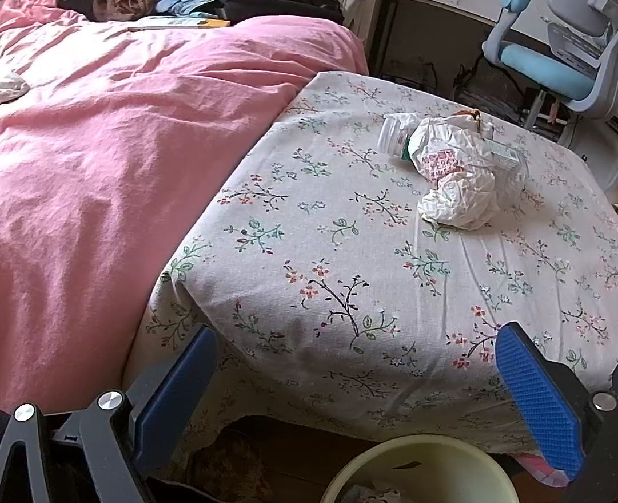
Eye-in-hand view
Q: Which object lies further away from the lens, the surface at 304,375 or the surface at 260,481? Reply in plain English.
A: Of the two, the surface at 304,375 and the surface at 260,481, the farther is the surface at 260,481.
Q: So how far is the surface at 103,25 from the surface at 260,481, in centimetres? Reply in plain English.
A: The direct distance between the surface at 103,25 and the surface at 260,481 works out to 97.6cm.
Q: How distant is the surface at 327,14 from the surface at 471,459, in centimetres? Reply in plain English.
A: Between the surface at 471,459 and the surface at 327,14, the distance is 100.3cm.
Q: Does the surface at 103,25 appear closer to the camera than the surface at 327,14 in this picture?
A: Yes
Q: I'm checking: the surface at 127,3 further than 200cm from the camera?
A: No
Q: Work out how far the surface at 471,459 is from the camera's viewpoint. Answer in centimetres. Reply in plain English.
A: The distance between the lens and the surface at 471,459 is 31.9cm.
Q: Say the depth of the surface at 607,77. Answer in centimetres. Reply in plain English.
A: Along the camera's viewing axis, the surface at 607,77 is 55.0cm out.
